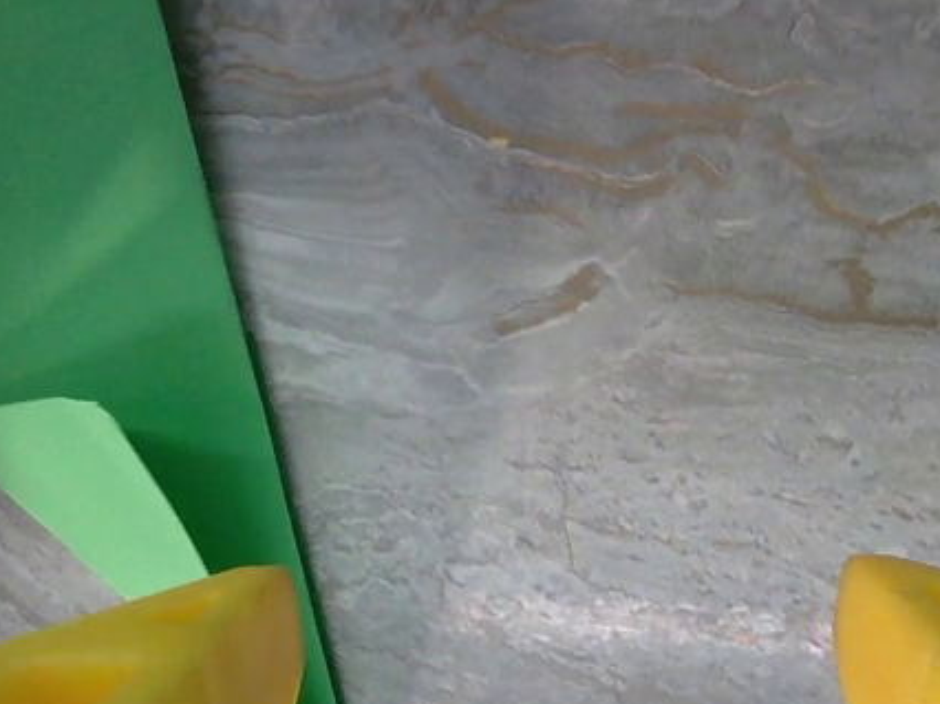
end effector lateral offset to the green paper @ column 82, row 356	left: 11 cm
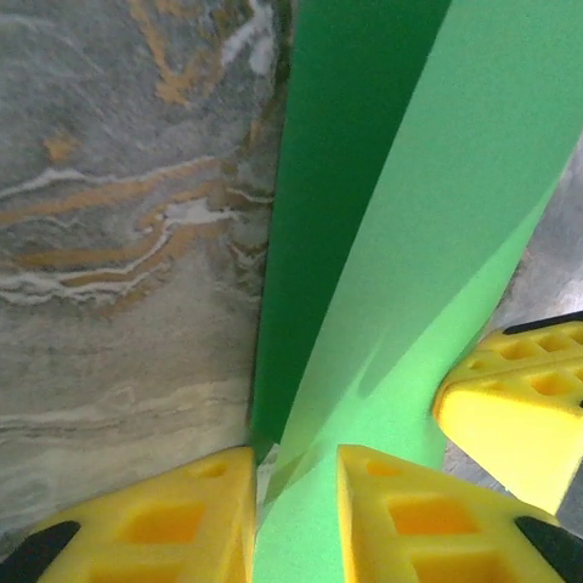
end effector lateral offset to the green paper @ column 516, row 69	right: 4 cm
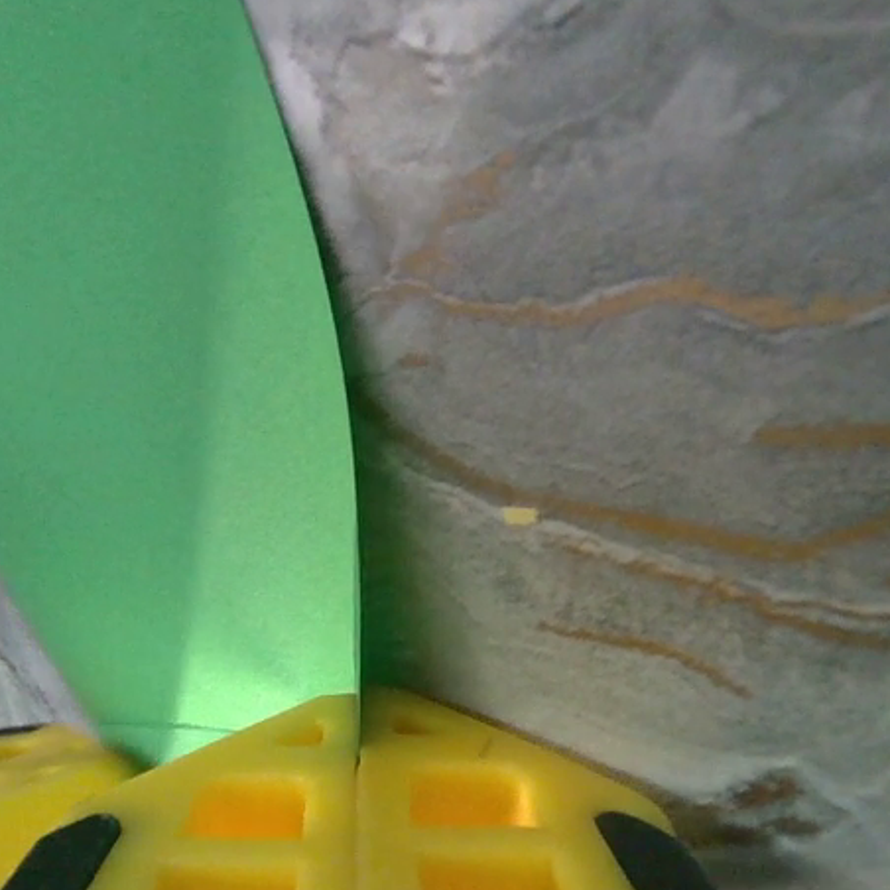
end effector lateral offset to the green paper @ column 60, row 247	left: 4 cm
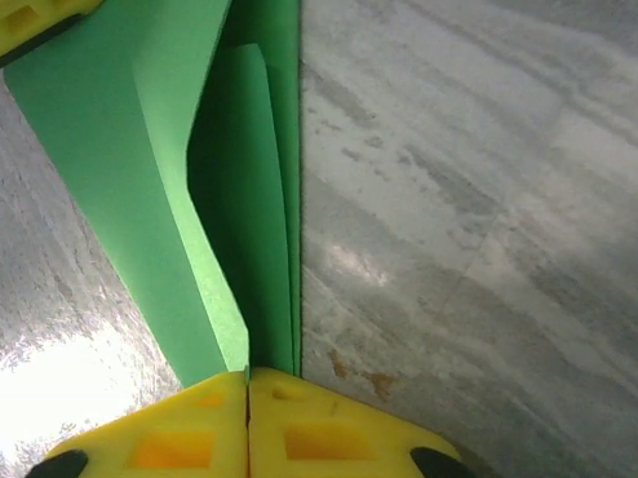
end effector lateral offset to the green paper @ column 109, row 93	left: 3 cm
